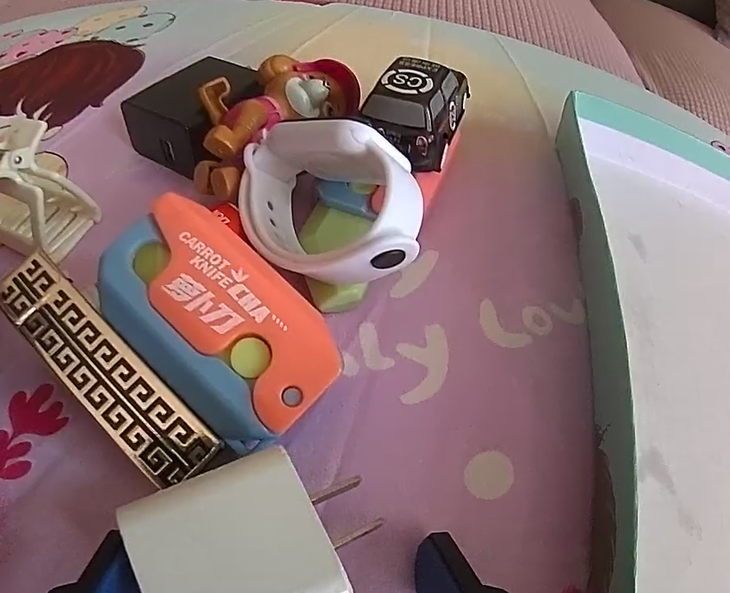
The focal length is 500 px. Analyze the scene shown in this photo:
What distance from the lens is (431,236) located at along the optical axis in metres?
0.178

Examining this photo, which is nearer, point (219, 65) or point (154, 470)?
point (154, 470)

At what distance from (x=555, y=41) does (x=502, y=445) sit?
0.380 m

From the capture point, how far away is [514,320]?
0.158 metres

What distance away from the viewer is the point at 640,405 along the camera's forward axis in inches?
5.51

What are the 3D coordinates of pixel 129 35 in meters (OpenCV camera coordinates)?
(-0.144, -0.187, 0.276)

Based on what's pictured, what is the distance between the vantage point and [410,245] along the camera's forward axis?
128mm

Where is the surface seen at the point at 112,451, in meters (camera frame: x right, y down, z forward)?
(-0.069, 0.041, 0.118)

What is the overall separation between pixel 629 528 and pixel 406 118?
0.131 metres

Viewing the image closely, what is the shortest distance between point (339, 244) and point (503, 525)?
97 millimetres

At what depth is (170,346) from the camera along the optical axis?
11.6 centimetres

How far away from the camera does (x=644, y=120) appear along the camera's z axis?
19.9 cm

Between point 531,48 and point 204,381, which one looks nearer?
point 204,381

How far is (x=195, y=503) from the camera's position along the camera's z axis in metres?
0.093

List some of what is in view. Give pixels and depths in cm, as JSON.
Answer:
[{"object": "white plug charger", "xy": [233, 565], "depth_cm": 8.6}]

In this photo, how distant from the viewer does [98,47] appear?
267mm

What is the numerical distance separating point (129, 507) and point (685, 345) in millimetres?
186

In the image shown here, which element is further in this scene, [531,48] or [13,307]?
[531,48]
